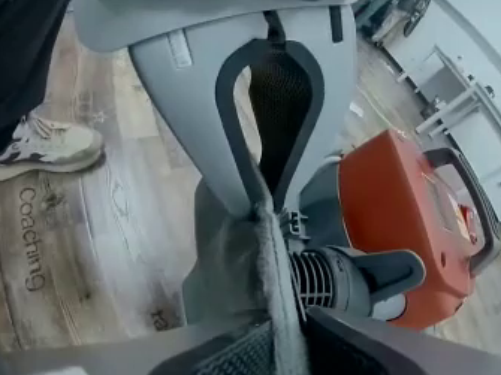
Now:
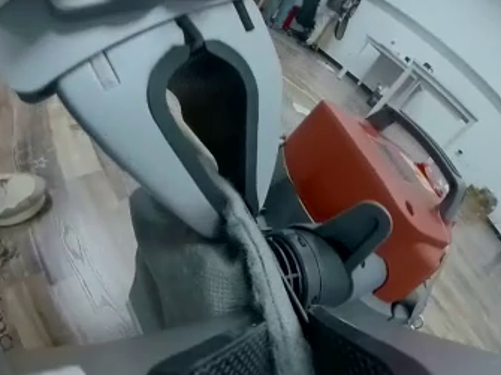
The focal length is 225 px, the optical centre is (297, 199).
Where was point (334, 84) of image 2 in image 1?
[391, 86]
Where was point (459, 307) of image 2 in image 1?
[460, 340]
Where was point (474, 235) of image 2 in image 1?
[495, 272]
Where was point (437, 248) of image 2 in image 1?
[456, 298]
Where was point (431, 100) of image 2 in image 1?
[486, 126]
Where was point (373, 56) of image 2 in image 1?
[436, 66]
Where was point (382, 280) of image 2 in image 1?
[398, 312]
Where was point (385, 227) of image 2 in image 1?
[417, 277]
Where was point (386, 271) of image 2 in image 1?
[405, 306]
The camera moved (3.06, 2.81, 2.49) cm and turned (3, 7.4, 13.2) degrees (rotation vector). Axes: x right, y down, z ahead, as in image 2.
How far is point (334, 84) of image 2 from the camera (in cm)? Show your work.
In image 1: (391, 86)
Lens distortion: too large to triangulate
Estimated depth ≈ 265.0 cm
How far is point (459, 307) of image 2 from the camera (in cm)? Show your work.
In image 1: (460, 340)
Lens distortion: too large to triangulate
Estimated depth ≈ 104.1 cm
